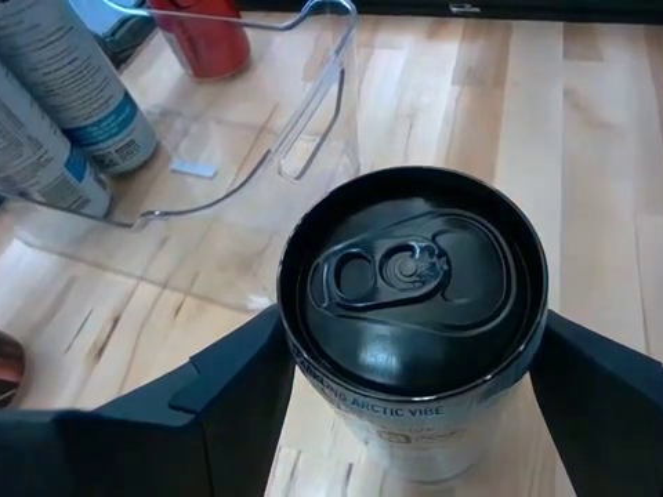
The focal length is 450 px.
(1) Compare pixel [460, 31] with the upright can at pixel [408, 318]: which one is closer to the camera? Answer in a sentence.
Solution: Checking pixel [460, 31] against the upright can at pixel [408, 318], the one with less depth is the upright can at pixel [408, 318].
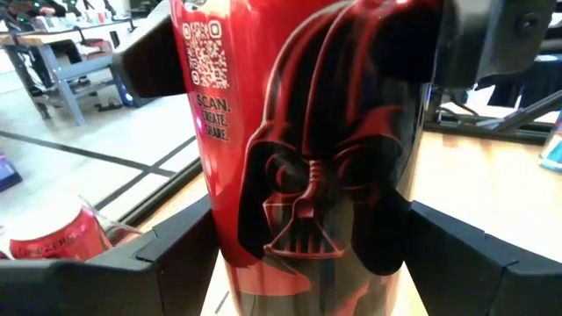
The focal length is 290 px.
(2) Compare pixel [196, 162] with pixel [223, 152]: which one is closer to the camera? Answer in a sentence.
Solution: Checking pixel [196, 162] against pixel [223, 152], the one with less depth is pixel [223, 152].
